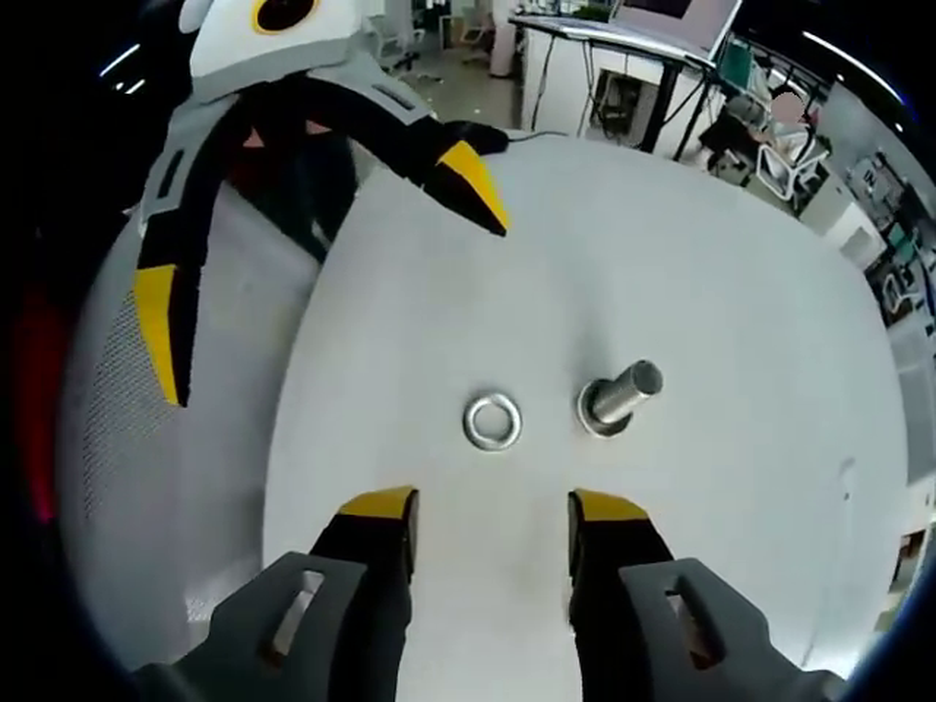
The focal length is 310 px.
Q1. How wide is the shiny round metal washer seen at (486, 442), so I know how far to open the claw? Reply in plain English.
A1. It measures about 35 mm.

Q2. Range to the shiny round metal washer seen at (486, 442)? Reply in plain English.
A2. It's roughly 181 mm from the lens.

